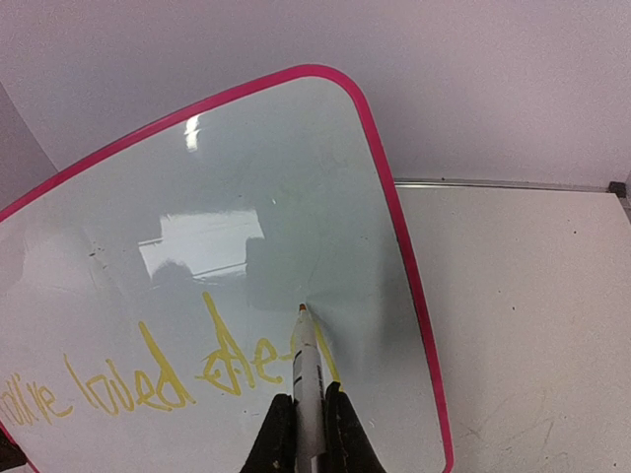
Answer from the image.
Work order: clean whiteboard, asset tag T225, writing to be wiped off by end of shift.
What's the spatial distance between the slim white marker pen at pixel (304, 365) and the point at (203, 342)?
That's roughly 0.077 m.

does the slim white marker pen at pixel (304, 365) sit further than 0.25 m away from the lens
Return a boolean.
False

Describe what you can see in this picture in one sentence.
A dark gripper holds a slim white pen against a glossy whiteboard with a pinkish-red edge, which has yellow handwriting on it.

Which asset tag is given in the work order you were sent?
T225

farther from camera: the point at (491, 253) than the point at (348, 132)? Return a boolean.
True

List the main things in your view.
Whiteboard, yellow handwriting, white pen, dark gripper, pale wall

In this image, which is closer: the point at (75, 186) or the point at (290, 430)?
It looks like the point at (290, 430) is nearer.

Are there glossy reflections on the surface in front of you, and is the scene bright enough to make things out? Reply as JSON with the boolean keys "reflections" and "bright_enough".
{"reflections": true, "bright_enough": true}

